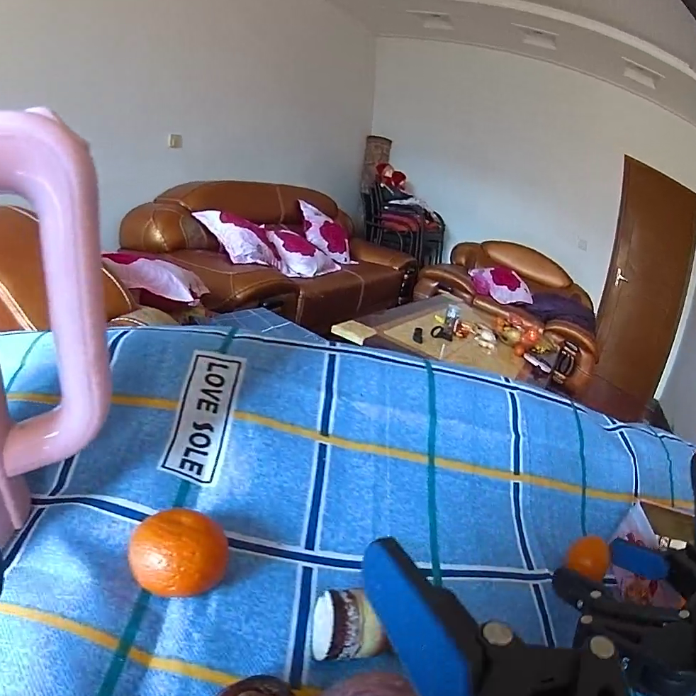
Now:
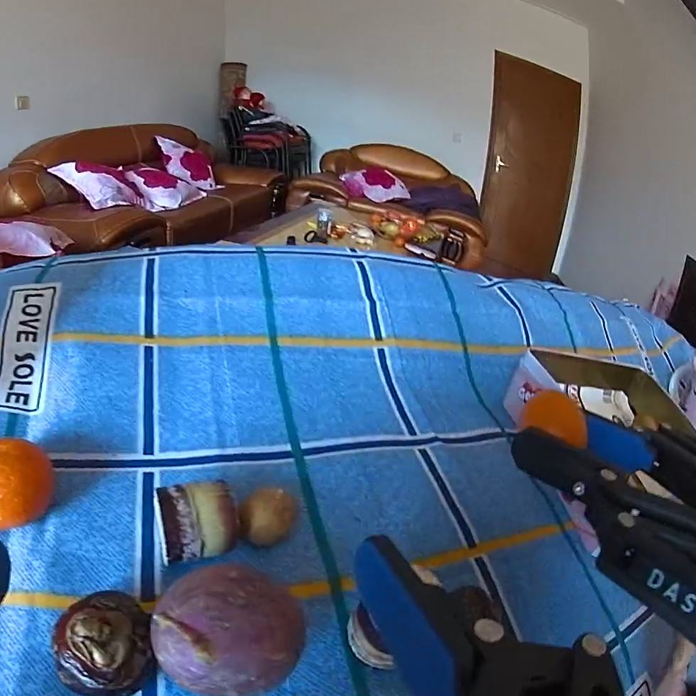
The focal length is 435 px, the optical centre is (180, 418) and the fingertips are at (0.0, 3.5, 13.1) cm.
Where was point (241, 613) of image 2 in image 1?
out of view
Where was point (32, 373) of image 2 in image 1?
[208, 445]
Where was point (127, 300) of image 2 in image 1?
[308, 392]
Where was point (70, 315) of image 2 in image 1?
[254, 395]
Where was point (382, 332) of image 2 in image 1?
[520, 467]
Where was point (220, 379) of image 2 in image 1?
[382, 489]
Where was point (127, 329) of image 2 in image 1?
[305, 422]
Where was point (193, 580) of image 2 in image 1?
[361, 683]
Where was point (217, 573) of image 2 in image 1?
[382, 680]
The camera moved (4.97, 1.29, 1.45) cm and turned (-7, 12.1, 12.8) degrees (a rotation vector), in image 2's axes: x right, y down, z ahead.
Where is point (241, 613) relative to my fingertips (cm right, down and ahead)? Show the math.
Match in image 1: out of view, so can't triangulate
Depth by eye ≈ 11.5 cm
Right of the camera ≈ 1.8 cm
Down from the camera ≈ 5.6 cm
From the fingertips = (right, down, depth) − fingertips = (1.8, 5.6, 11.5) − (0.0, 3.5, 13.1) = (1.8, 2.1, -1.6) cm
If I closed now, would that point be between the fingertips? maybe
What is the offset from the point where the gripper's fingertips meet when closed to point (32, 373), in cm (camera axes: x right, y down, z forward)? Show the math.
Match in image 1: (208, 445)
Lens distortion: too large to triangulate
Depth by eye ≈ 25.0 cm
Right of the camera ≈ -8.9 cm
Down from the camera ≈ -2.7 cm
From the fingertips = (right, down, depth) − fingertips = (-8.9, -2.7, 25.0) − (0.0, 3.5, 13.1) = (-8.9, -6.2, 11.9) cm
If I closed now, would that point be between the fingertips? no
